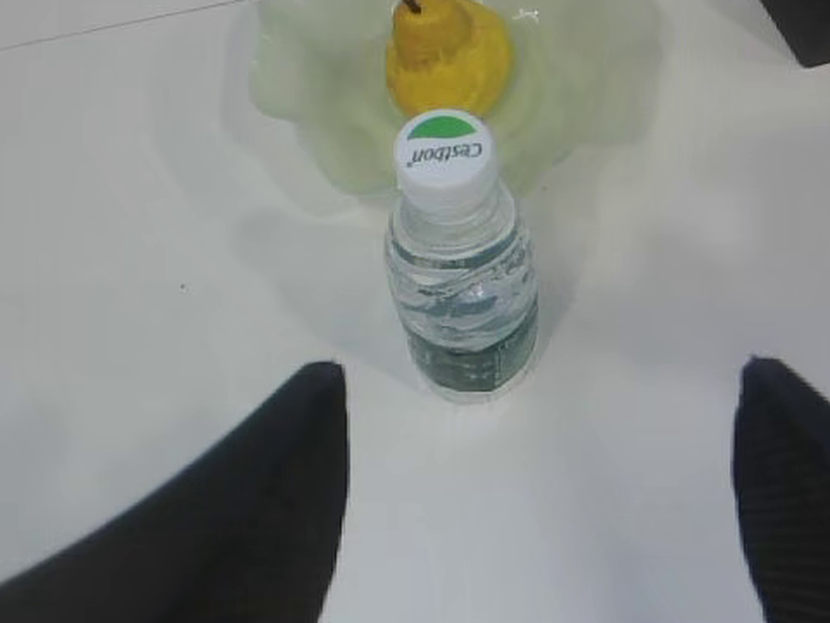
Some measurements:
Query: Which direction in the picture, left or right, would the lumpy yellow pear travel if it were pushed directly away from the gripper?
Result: left
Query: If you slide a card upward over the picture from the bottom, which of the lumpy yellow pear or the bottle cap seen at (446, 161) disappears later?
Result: the lumpy yellow pear
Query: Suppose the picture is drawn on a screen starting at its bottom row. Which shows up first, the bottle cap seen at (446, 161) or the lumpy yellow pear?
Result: the bottle cap
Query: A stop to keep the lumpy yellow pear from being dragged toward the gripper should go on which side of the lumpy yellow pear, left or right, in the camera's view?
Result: right
